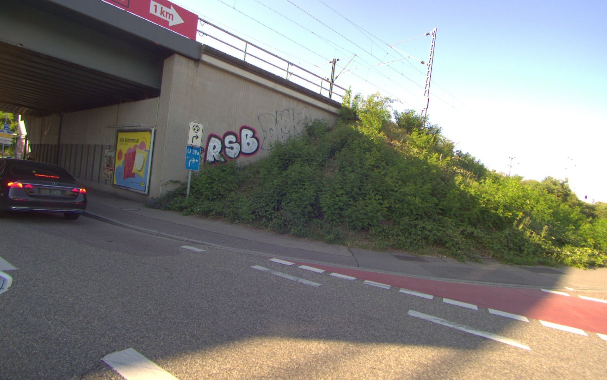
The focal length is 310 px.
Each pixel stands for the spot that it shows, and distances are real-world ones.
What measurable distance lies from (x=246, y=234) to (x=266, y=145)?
7.64 metres

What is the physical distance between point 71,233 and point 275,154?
7.75 m

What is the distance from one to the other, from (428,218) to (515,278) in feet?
11.7

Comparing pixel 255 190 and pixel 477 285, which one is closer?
pixel 477 285

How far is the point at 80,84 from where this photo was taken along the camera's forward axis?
1505 centimetres

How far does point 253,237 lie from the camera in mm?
9061

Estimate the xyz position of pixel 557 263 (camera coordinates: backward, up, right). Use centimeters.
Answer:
(-1052, -210, 852)

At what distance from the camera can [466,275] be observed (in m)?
7.69

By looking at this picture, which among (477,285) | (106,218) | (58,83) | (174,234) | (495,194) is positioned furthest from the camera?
(58,83)

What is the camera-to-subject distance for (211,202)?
12.0m

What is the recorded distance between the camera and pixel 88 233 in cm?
753

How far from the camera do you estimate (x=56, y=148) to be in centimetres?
2249

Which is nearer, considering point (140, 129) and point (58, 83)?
point (140, 129)

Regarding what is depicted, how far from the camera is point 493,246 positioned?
32.6 feet

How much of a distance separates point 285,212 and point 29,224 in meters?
6.37

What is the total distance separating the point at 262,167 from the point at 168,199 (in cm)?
427

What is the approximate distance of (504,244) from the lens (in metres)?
10.2

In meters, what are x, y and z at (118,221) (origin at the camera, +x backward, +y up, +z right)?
(-9.34, -0.66, -5.58)

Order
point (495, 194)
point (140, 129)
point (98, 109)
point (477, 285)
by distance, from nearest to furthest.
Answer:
point (477, 285)
point (495, 194)
point (140, 129)
point (98, 109)

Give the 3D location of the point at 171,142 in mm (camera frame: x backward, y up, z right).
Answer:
(-12780, 2186, -5475)

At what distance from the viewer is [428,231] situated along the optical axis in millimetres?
10421

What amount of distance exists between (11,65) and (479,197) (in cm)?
1967
